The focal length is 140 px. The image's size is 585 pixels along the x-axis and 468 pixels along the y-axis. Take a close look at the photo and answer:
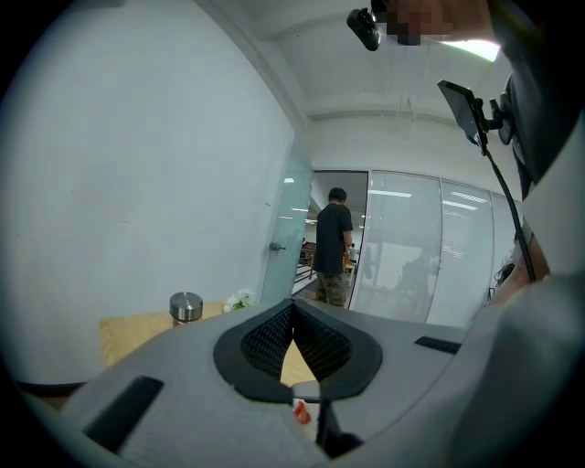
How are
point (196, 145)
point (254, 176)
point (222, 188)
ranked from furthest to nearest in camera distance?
point (254, 176)
point (222, 188)
point (196, 145)

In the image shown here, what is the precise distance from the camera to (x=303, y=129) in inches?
84.76

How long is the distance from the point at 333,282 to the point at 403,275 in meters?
1.087

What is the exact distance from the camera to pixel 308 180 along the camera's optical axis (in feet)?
6.521

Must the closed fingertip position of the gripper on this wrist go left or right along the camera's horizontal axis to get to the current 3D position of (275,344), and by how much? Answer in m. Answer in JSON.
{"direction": "left", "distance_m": 0.020}

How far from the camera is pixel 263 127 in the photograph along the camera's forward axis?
1057 millimetres

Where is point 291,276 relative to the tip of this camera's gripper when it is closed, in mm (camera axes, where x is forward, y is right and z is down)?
(1723, -34, 553)

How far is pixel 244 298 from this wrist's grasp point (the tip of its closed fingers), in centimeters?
53.7

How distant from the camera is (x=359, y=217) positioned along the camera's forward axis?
2167mm

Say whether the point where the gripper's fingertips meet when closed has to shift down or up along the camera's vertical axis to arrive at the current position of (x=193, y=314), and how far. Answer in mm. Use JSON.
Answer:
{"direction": "down", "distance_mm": 97}

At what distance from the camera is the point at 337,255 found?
120.3 centimetres

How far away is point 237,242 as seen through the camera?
39.52 inches

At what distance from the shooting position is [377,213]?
5.555 ft

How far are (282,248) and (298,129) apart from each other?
2.030 meters

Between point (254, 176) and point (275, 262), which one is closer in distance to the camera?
point (254, 176)

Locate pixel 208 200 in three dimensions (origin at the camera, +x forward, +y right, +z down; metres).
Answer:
(0.757, -0.514, -0.194)

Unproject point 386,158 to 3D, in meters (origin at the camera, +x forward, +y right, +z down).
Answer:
(1.693, 1.392, -1.105)

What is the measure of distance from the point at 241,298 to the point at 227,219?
570mm

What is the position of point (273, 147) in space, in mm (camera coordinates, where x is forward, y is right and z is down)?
(1230, -190, -836)

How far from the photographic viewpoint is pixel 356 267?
174.8 centimetres

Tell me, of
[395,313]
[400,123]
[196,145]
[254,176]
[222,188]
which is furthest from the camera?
[400,123]

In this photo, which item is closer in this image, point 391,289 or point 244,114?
point 244,114

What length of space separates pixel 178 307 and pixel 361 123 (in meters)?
3.000

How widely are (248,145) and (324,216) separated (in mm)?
911

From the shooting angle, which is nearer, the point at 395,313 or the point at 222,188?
the point at 222,188

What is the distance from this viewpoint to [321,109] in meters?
1.865

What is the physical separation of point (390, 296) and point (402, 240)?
0.743m
